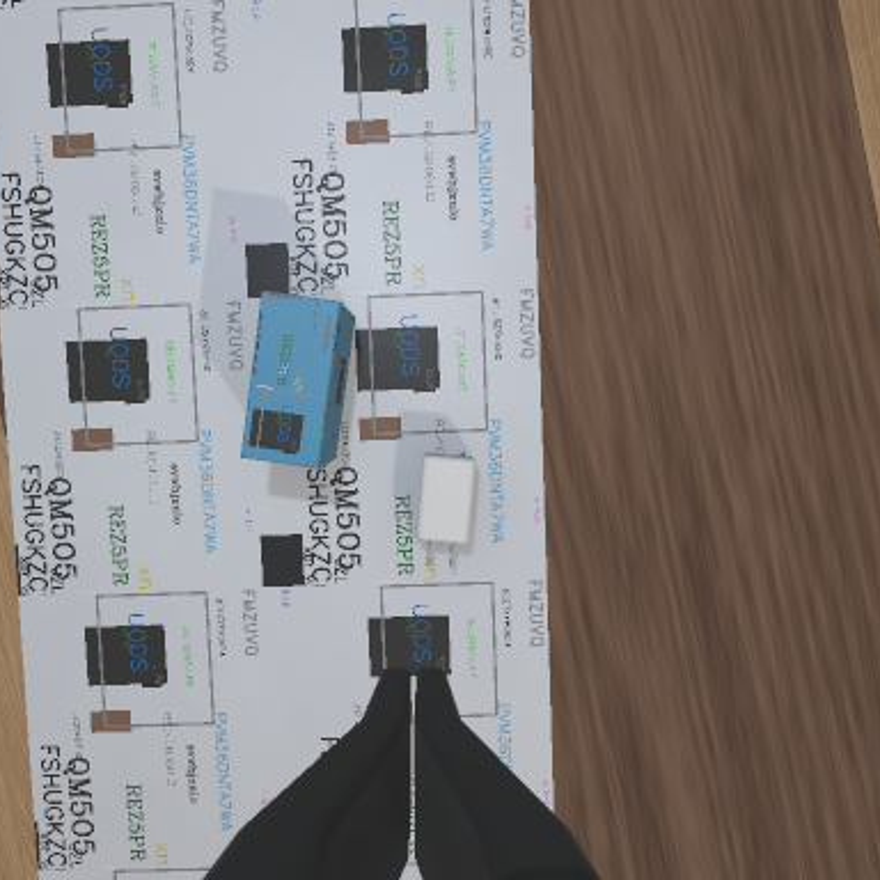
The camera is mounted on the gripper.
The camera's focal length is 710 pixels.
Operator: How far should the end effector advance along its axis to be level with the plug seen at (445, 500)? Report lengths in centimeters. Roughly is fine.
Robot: about 24 cm
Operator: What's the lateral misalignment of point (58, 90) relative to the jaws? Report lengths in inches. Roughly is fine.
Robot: left by 8 in
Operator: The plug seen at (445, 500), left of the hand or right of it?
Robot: right
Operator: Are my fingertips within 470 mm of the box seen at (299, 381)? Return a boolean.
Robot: true
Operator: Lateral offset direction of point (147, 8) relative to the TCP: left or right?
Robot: left
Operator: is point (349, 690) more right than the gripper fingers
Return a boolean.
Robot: false
